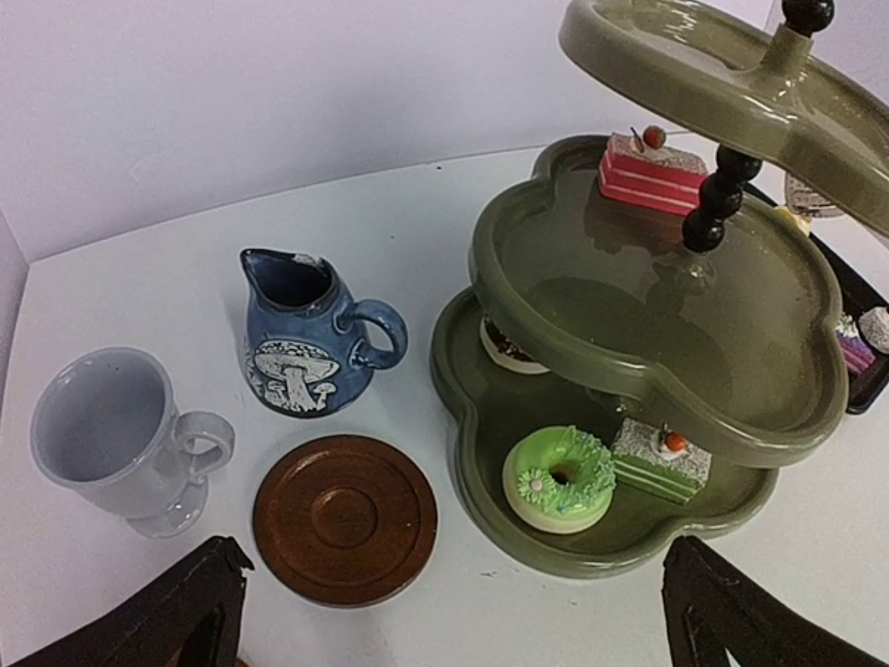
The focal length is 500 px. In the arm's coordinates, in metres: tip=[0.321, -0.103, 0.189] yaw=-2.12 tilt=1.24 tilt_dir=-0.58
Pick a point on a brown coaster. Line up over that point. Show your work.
Brown coaster: pixel (345, 521)
Spot straight below the gripper: (423, 661)
Error right in the image ≈ -0.049 m
Error up in the image ≈ 0.079 m
Image right, in the arm's axes = (cos(yaw), sin(yaw)) = (cos(-2.12), sin(-2.12)) = (-0.522, -0.853)
Image up, in the arm's axes = (-sin(yaw), cos(yaw)) = (0.853, -0.522)
Move = error right × image right + error up × image up = -0.049 × (-0.522, -0.853) + 0.079 × (0.853, -0.522) = (0.093, 0.001) m
New position = tip + move = (0.321, -0.103) + (0.093, 0.001) = (0.414, -0.102) m
Length of the move = √(0.093² + 0.001²) = 0.093 m
Lined up before moving (within 0.02 m)? 0.093 ≥ 0.02, so no
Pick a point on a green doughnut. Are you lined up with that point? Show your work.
Green doughnut: pixel (557, 470)
Spot straight below the gripper: (423, 661)
Error right in the image ≈ 0.077 m
Error up in the image ≈ 0.113 m
Image right, in the arm's axes = (cos(yaw), sin(yaw)) = (cos(-2.12), sin(-2.12)) = (-0.522, -0.853)
Image up, in the arm's axes = (-sin(yaw), cos(yaw)) = (0.853, -0.522)
Move = error right × image right + error up × image up = 0.077 × (-0.522, -0.853) + 0.113 × (0.853, -0.522) = (0.056, -0.125) m
New position = tip + move = (0.321, -0.103) + (0.056, -0.125) = (0.377, -0.228) m
Length of the move = √(0.056² + (-0.125)²) = 0.137 m
Lined up (within 0.02 m)? 0.137 ≥ 0.02, so no
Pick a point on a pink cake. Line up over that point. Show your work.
Pink cake: pixel (645, 175)
Spot straight below the gripper: (423, 661)
Error right in the image ≈ 0.116 m
Error up in the image ≈ 0.227 m
Image right, in the arm's axes = (cos(yaw), sin(yaw)) = (cos(-2.12), sin(-2.12)) = (-0.522, -0.853)
Image up, in the arm's axes = (-sin(yaw), cos(yaw)) = (0.853, -0.522)
Move = error right × image right + error up × image up = 0.116 × (-0.522, -0.853) + 0.227 × (0.853, -0.522) = (0.133, -0.217) m
New position = tip + move = (0.321, -0.103) + (0.133, -0.217) = (0.454, -0.320) m
Length of the move = √(0.133² + (-0.217)²) = 0.255 m
Lined up before moving (within 0.02 m)? 0.255 ≥ 0.02, so no
